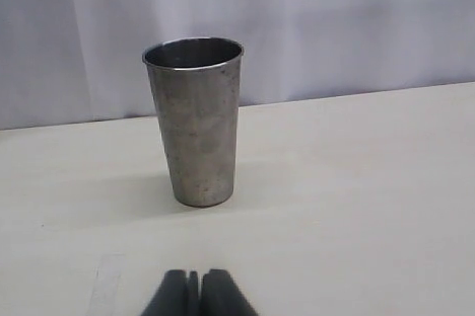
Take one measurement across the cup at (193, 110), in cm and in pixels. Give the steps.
Actual size ≈ 16.0 cm
Endpoints: (193, 37), (193, 206)
Size in pixels = 206 - 37 = 169 px
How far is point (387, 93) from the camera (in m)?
0.700
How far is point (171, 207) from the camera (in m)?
0.500
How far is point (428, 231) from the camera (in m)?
0.441
